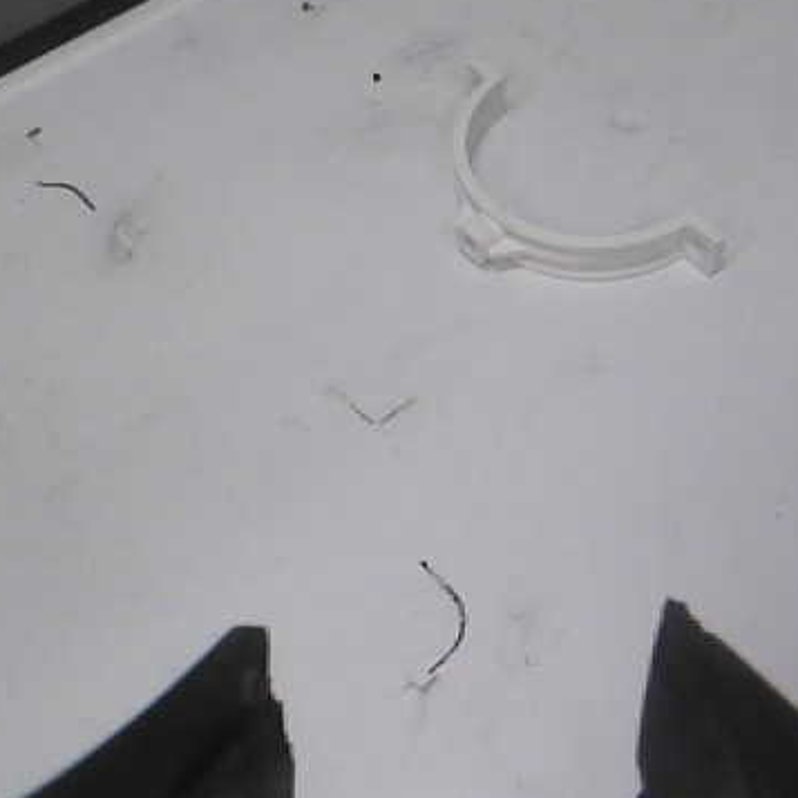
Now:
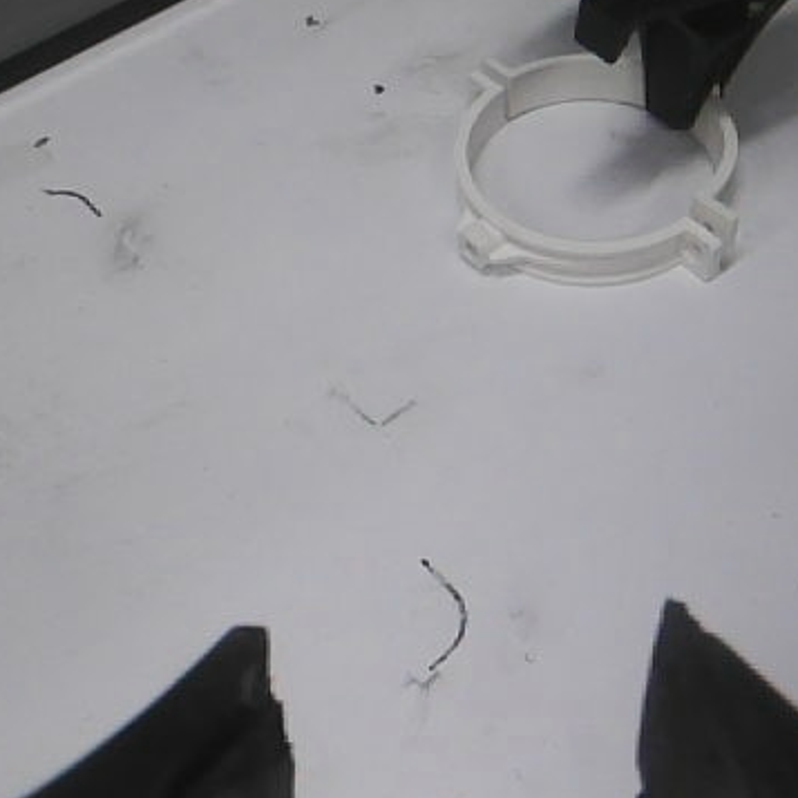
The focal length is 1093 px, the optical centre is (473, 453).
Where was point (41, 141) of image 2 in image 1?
[33, 132]
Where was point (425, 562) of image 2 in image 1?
[424, 563]
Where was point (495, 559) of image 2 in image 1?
[494, 560]
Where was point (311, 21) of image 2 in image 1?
[307, 6]
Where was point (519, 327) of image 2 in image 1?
[519, 322]
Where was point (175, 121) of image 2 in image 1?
[169, 111]
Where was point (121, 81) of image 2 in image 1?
[114, 70]
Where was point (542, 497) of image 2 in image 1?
[542, 496]
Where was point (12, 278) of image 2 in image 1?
[5, 272]
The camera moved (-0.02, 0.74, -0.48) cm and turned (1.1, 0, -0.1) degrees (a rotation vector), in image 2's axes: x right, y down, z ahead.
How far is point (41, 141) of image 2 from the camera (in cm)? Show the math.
Same point in image 1: (33, 132)
Lens distortion: small
Without the rotation = (33, 132) rotated by (-1.1, 0, 0.1) degrees = (36, 154)
Parallax in y = 154 - 141 = 13 px
Pixels from centre = 154 - 453 = -299 px
Depth = (focal length * move down - pixels from centre * move ahead) / parallax = (1093 * 0.74 - (-299) * (-0.48)) / 13 = (808.82 - 143.52) / 13 = 665.3 / 13 = 51.2 cm
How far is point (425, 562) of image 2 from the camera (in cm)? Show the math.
Same point in image 1: (424, 563)
Lens distortion: small
Without the rotation = (424, 563) rotated by (-1.1, 0, 0.1) degrees = (424, 584)
Parallax in y = 584 - 562 = 22 px
Pixels from centre = 584 - 453 = 131 px
Depth = (focal length * move down - pixels from centre * move ahead) / parallax = (1093 * 0.74 - 131 * (-0.48)) / 22 = (808.82 - (-62.88)) / 22 = 871.7 / 22 = 39.6 cm
